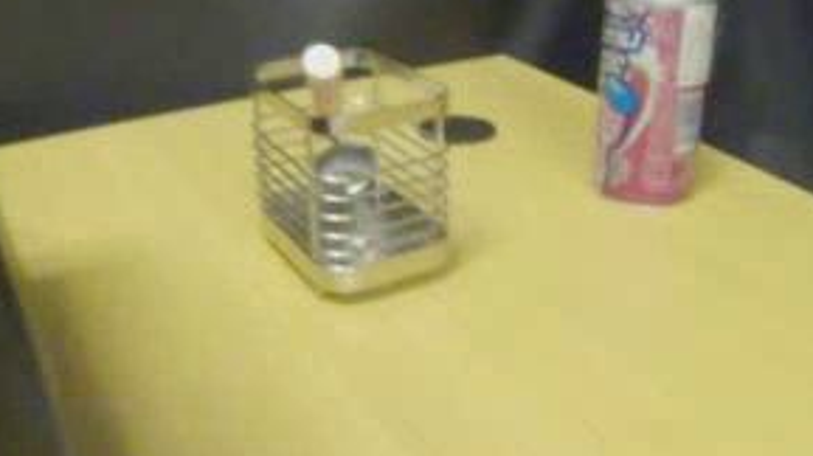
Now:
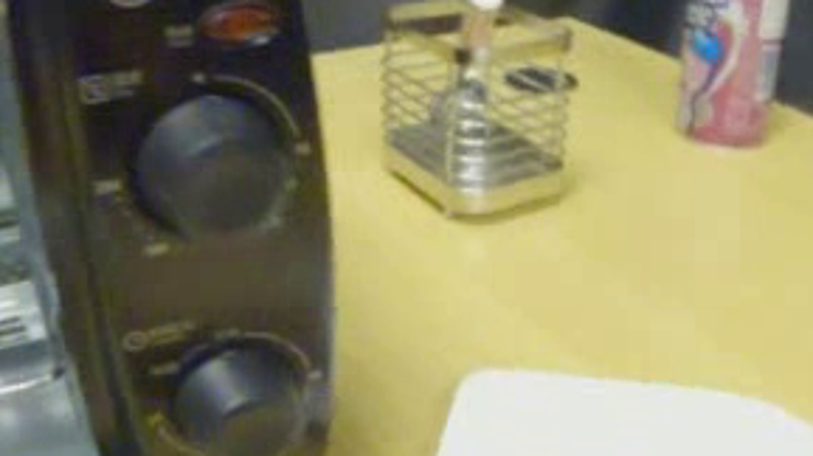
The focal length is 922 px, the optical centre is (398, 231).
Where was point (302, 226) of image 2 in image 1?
[4, 367]
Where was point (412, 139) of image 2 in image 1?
[281, 208]
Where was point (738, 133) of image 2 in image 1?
[658, 190]
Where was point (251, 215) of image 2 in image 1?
out of view
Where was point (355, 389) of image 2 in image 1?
out of view
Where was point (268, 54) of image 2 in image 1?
out of view
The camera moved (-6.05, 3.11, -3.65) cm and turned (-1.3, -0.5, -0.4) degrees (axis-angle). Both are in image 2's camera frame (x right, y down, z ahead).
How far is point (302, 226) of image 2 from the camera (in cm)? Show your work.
Same point in image 1: (4, 367)
Lens distortion: too large to triangulate
Estimated depth ≈ 22.4 cm
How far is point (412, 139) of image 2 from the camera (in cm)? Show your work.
Same point in image 1: (281, 208)
Lens distortion: too large to triangulate
Estimated depth ≈ 49.0 cm
